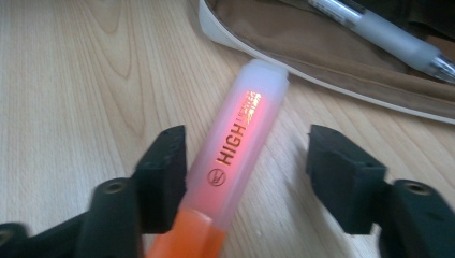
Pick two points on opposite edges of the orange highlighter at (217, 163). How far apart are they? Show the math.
Physical size ≈ 2.4 cm
Opposite edges: (197, 153), (247, 179)
Apparent size = sqrt((247 - 197)^2 + (179 - 153)^2) = 56 px
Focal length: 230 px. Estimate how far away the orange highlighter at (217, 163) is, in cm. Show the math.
Depth = focal length * physical size / apparent size = 230 * 2.4 / 56 = 9.9 cm
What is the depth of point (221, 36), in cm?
13.0
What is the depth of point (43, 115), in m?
0.127
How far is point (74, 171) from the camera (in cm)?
11.2
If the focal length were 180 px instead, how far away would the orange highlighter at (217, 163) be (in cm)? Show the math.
Depth = focal length * physical size / apparent size = 180 * 2.4 / 56 = 7.7 cm
